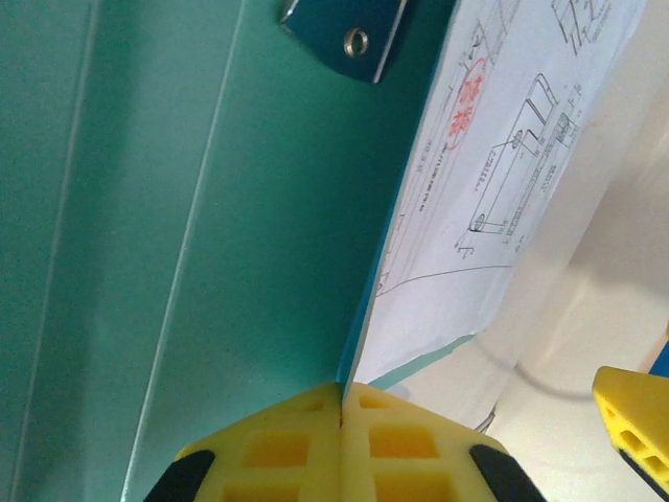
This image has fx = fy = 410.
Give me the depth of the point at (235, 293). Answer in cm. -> 8.6
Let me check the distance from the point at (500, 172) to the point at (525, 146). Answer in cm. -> 2.3
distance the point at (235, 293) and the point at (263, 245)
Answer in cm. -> 1.2
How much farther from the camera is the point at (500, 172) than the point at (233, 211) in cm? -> 8.8
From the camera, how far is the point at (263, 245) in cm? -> 8.6
